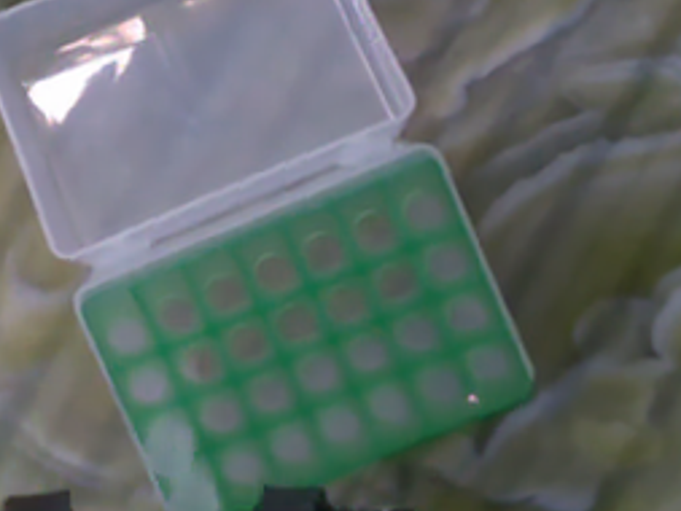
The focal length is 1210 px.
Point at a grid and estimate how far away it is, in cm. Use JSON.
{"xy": [305, 345], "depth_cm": 38.0}
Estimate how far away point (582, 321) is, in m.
0.515
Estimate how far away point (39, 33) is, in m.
0.422
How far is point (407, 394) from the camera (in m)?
0.379
